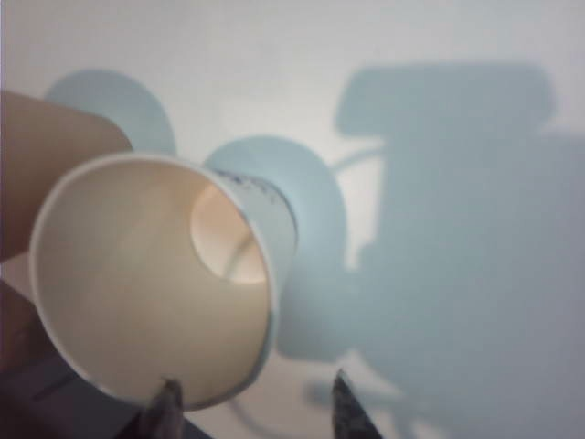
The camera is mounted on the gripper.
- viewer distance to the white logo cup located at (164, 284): 17cm
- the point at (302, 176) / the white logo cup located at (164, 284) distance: 8cm
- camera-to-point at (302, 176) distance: 19cm
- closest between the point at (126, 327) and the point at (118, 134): the point at (126, 327)
